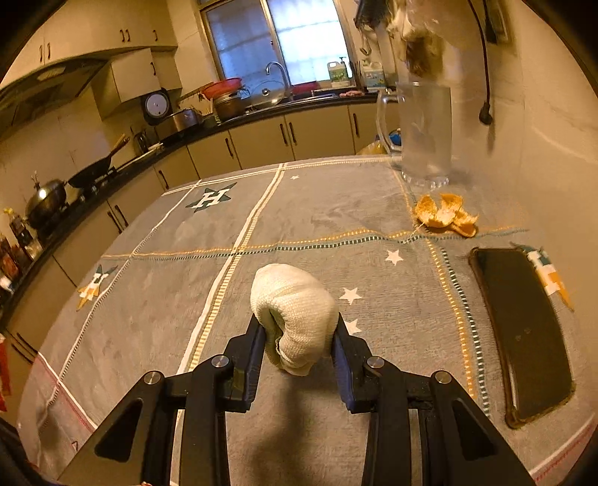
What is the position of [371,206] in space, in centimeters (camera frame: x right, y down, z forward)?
(9.4, -6.2, 26.3)

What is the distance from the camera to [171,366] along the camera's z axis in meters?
0.153

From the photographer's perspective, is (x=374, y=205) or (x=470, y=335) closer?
(x=470, y=335)

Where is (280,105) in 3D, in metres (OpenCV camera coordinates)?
(-0.087, -0.935, 1.190)

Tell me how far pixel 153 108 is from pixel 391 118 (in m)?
1.645

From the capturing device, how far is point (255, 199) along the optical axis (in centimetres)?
34.5

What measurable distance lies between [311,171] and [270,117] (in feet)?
3.404

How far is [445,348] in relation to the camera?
121 millimetres

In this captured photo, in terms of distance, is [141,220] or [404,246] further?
[141,220]

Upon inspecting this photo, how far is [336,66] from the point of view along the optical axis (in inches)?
49.97

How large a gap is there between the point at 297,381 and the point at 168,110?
1.989 metres

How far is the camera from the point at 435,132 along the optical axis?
0.234 metres

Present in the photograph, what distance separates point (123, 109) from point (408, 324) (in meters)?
2.037

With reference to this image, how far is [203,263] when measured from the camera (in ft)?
0.818

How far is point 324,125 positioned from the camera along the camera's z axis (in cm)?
114.1

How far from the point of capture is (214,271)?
0.767 ft

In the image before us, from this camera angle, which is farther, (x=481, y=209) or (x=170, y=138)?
(x=170, y=138)

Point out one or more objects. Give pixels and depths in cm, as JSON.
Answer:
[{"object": "crumpled white tissue wad", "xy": [295, 314], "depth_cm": 9.0}]
